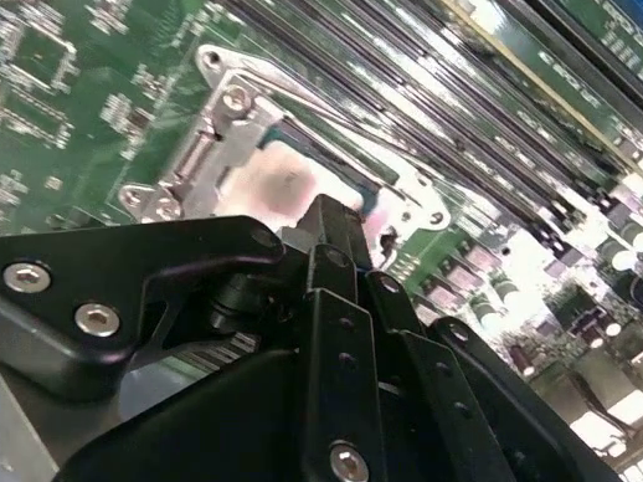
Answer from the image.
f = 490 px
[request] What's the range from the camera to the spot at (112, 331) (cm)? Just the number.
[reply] 6.8
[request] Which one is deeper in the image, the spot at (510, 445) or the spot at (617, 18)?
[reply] spot at (617, 18)
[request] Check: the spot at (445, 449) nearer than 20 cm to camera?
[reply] yes
